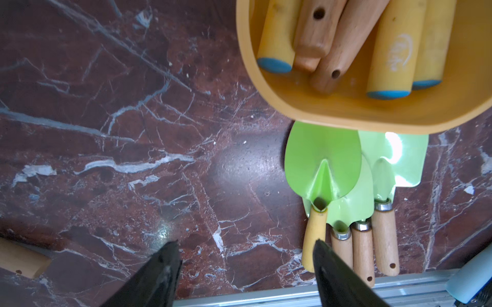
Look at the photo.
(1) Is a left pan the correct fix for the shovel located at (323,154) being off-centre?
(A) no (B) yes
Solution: A
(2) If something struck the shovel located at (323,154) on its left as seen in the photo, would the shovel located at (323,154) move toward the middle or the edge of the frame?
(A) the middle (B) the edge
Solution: B
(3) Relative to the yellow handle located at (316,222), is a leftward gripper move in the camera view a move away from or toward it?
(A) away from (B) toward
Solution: A
